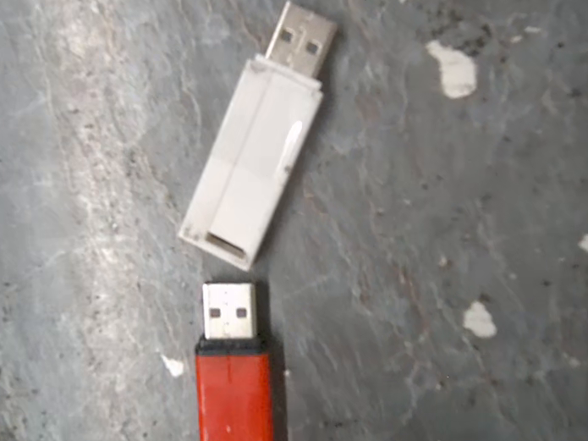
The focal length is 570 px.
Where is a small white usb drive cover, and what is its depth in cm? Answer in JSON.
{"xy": [274, 105], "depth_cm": 12.4}
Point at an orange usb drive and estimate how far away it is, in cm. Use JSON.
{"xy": [234, 366], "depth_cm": 12.9}
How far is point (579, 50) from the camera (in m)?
0.122
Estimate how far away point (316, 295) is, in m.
0.135
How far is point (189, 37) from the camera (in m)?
0.132
